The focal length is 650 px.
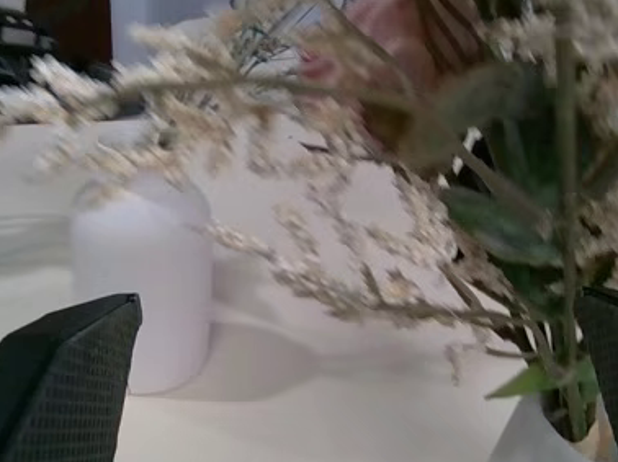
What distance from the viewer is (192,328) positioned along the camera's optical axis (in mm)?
349

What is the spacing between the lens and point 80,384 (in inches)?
3.00

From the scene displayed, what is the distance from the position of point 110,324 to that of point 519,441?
0.420 ft

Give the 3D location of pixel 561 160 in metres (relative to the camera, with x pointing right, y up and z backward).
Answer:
(0.042, 0.012, -0.107)

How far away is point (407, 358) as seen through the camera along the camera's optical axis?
40.7 cm

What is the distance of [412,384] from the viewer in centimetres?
38.4

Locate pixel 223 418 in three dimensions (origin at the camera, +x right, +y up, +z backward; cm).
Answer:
(-4.7, -10.2, -34.6)

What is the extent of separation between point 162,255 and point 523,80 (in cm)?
24.4

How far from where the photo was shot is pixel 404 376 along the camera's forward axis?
39.0 centimetres

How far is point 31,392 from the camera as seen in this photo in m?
0.065

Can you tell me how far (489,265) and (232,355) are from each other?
0.285 m

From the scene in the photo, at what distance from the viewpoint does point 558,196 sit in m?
0.113

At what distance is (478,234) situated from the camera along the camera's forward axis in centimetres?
12.4

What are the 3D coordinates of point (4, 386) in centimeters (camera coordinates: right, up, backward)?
(-3.2, -1.6, -6.6)

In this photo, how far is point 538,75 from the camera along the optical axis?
105mm

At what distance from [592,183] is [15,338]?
93 millimetres
